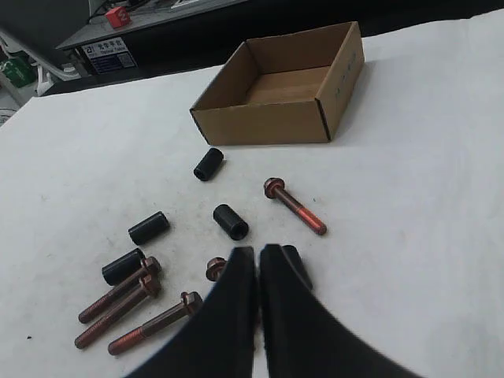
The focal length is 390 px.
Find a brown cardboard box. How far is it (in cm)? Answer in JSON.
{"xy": [282, 90], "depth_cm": 47.4}
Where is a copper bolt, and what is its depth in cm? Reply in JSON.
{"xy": [150, 287], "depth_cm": 29.0}
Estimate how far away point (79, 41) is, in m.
0.802
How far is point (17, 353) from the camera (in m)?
0.301
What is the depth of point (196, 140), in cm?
45.0
